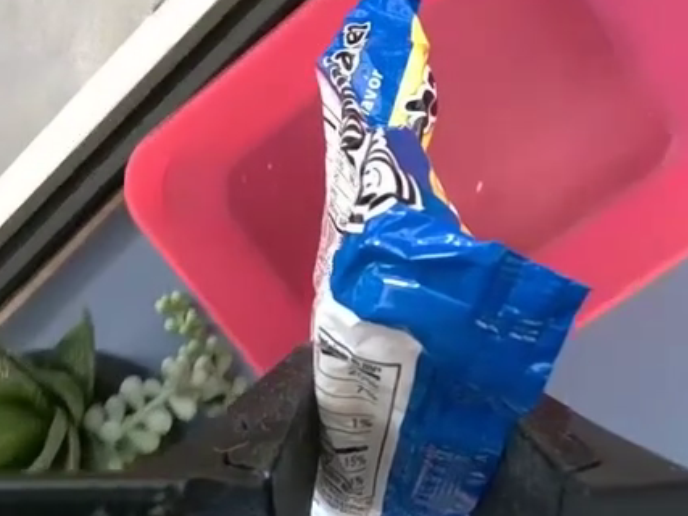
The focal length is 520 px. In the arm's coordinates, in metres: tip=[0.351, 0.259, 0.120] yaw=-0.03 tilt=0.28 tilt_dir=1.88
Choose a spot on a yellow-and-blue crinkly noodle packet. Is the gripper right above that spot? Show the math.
Yellow-and-blue crinkly noodle packet: at (414, 308)
Where the gripper would land: (382, 365)
Offset right in the picture: about 0.004 m
Offset up in the picture: about 0.018 m
Picture right, in the arm's axes = (cos(yaw), sin(yaw)) = (cos(-0.03), sin(-0.03)) = (1.000, -0.030)
Picture up, in the arm's axes = (-sin(yaw), cos(yaw)) = (0.030, 1.000)
Move = offset right * picture right + offset up * picture up = 0.004 * (1.000, -0.030) + 0.018 * (0.030, 1.000) = (0.005, 0.018) m
Target = tip + move = (0.351, 0.259) + (0.005, 0.018) = (0.356, 0.277) m
Distance to move = sqrt(0.005^2 + 0.018^2) = 0.019 m
Lined up (within 0.02 m)? 0.019 < 0.02, so yes
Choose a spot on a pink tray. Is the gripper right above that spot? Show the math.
Pink tray: at (653, 124)
Where the gripper would land: (382, 365)
Offset right in the picture: about 0.104 m
Offset up in the picture: about 0.068 m
Picture right, in the arm's axes = (cos(yaw), sin(yaw)) = (cos(-0.03), sin(-0.03)) = (1.000, -0.030)
Picture up, in the arm's axes = (-sin(yaw), cos(yaw)) = (0.030, 1.000)
Move = offset right * picture right + offset up * picture up = 0.104 * (1.000, -0.030) + 0.068 * (0.030, 1.000) = (0.106, 0.065) m
Target = tip + move = (0.351, 0.259) + (0.106, 0.065) = (0.457, 0.324) m
Distance to move = sqrt(0.106^2 + 0.065^2) = 0.124 m
Lined up (within 0.02 m)? 0.124 >= 0.02, so no
